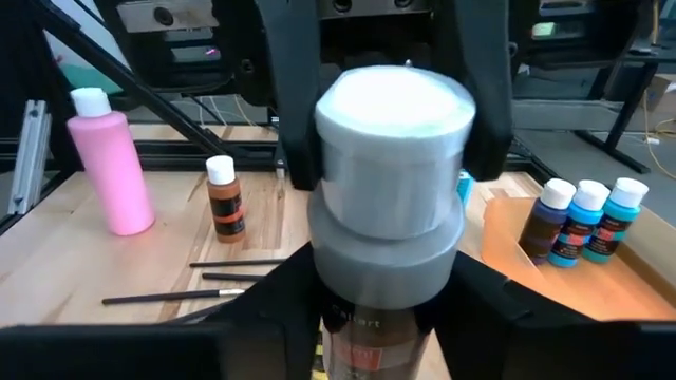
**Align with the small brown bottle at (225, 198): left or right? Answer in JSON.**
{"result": "left"}

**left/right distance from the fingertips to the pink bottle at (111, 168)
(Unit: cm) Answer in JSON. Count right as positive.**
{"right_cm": -25.4}

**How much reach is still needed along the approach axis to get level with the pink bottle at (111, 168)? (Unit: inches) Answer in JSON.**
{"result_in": 9.5}

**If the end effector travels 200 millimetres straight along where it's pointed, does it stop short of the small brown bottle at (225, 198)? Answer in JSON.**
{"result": true}

